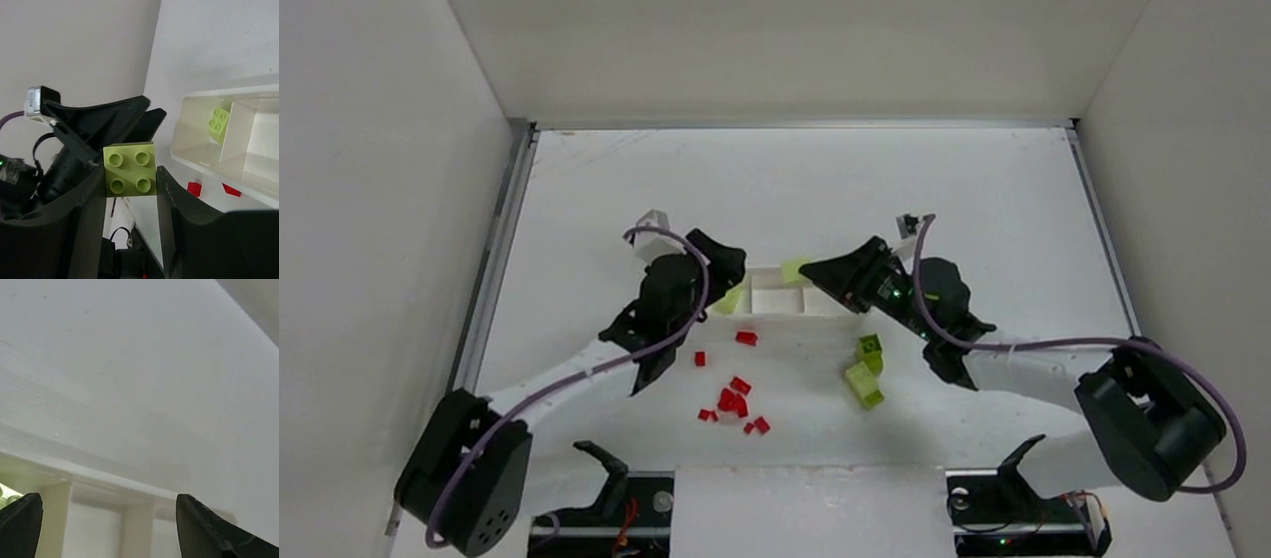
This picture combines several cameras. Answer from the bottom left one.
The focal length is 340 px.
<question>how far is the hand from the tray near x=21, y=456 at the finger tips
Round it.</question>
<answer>The gap is 7 centimetres.</answer>
